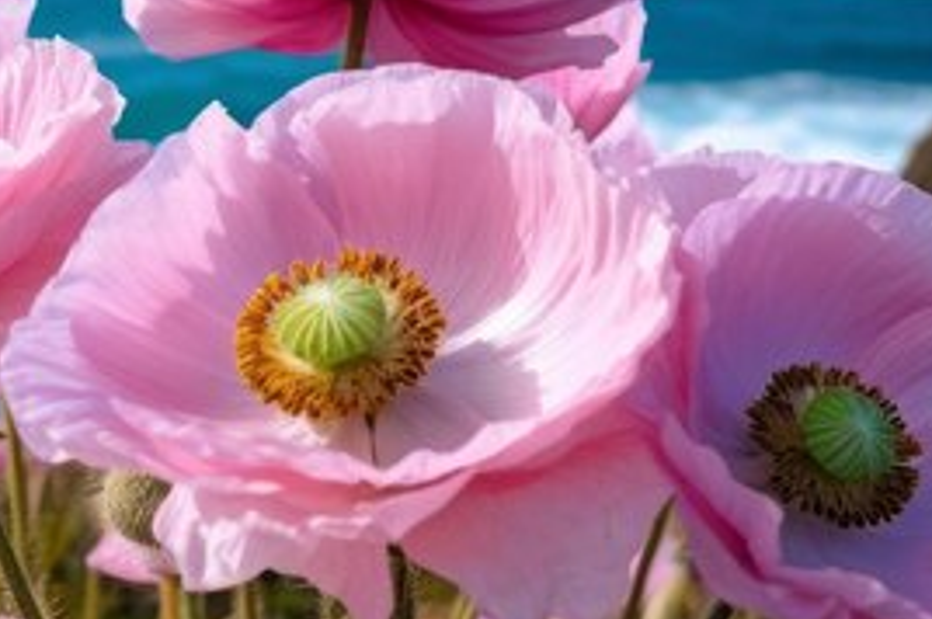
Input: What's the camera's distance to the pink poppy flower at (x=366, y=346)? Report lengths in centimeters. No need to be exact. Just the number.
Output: 42
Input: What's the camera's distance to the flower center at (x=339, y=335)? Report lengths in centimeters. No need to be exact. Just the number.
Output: 42
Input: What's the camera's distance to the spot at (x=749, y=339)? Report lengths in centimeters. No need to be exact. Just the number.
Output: 44
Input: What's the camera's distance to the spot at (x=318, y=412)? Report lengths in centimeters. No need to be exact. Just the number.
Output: 43
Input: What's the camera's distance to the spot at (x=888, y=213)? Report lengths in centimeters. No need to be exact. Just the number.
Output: 44
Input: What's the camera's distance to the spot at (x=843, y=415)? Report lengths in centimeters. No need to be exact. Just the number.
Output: 42
